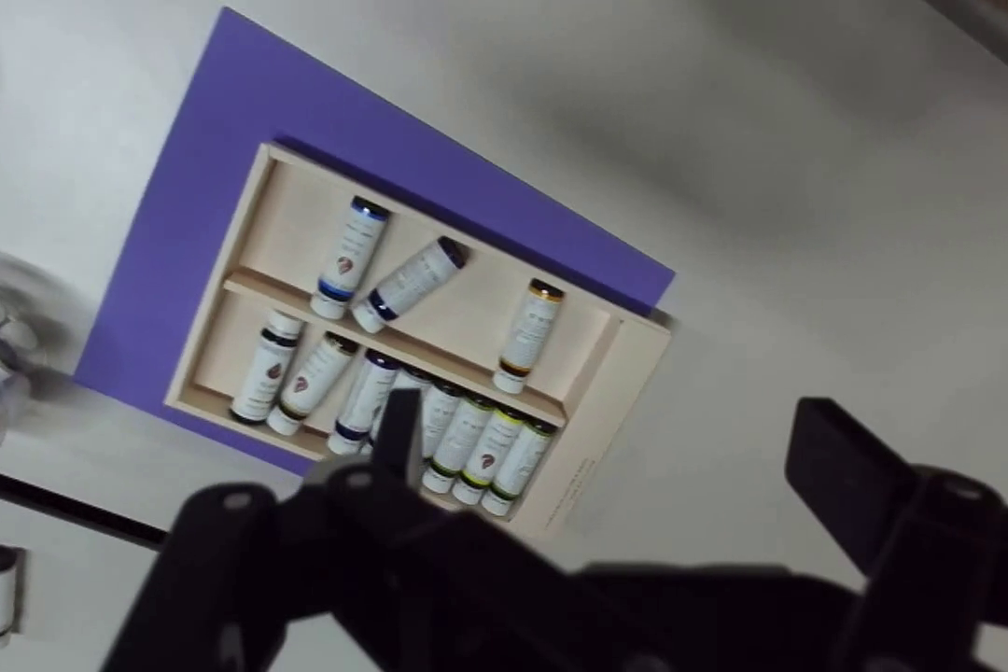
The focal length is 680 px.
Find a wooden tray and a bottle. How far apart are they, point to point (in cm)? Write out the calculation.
Wooden tray: at (604, 346), depth ≈ 47.4 cm
Bottle: at (426, 272), depth ≈ 43.3 cm
Gap across the image ≈ 12.9 cm
Depth gap = 47.4 − 43.3 = 4.1 cm
Straight-line distance = √(gap across the image² + depth gap²) = √(12.9² + 4.1²) = 13.5 cm
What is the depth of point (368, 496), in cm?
11.1
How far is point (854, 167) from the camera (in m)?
0.468
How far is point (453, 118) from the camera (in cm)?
42.7
